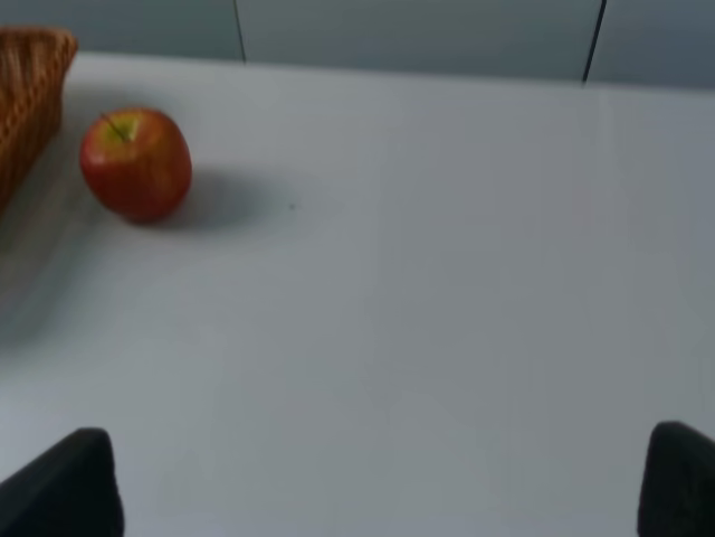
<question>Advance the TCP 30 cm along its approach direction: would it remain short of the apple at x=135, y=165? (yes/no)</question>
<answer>Yes.</answer>
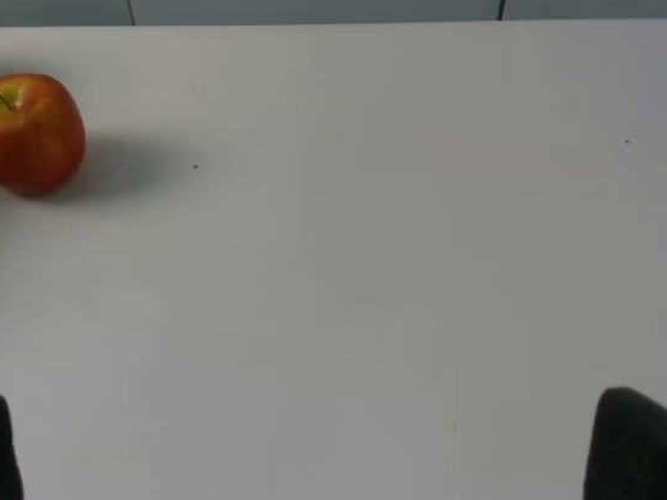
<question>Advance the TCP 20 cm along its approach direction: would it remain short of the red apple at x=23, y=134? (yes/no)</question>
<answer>Yes.</answer>
